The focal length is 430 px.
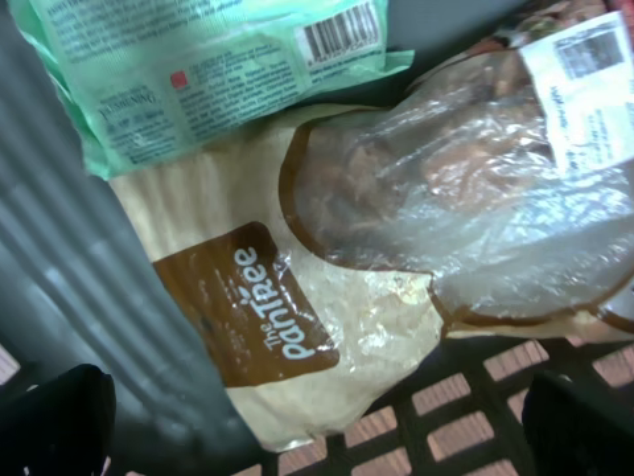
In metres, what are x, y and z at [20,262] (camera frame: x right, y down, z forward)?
(-0.136, 0.011, 0.194)

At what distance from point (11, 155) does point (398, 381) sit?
0.642ft

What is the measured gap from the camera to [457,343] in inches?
8.12

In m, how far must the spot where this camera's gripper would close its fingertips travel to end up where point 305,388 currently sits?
0.10

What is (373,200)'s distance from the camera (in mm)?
164

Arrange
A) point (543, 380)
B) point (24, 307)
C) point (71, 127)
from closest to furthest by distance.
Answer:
point (543, 380) → point (71, 127) → point (24, 307)

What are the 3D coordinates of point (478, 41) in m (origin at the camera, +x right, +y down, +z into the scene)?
(0.064, -0.078, 0.170)

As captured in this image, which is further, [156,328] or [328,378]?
[156,328]

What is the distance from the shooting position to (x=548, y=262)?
17.0cm

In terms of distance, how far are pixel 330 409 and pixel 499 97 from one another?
5.82 inches

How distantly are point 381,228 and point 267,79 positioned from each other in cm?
6.9

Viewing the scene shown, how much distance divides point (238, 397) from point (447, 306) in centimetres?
10.5

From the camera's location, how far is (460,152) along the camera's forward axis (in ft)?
0.51

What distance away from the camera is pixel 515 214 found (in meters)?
0.16

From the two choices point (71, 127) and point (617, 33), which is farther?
point (71, 127)

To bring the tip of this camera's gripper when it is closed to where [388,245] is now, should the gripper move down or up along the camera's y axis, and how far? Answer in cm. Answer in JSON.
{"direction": "up", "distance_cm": 3.1}

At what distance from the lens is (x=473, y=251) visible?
170mm

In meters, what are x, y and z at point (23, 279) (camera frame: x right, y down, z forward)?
(-0.137, 0.019, 0.197)

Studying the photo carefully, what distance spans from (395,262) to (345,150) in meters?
0.05

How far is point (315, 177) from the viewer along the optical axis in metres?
0.16

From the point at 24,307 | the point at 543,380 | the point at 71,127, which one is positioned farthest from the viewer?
the point at 24,307

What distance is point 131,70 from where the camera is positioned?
0.15 meters

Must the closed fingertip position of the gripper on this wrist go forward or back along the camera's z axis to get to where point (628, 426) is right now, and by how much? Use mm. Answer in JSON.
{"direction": "back", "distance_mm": 27}

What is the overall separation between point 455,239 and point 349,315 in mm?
52

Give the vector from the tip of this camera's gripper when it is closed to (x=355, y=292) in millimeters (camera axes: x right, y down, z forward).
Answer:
(18, -12, 80)

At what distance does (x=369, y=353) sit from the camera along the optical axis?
183 mm

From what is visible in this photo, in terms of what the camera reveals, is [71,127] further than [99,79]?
Yes
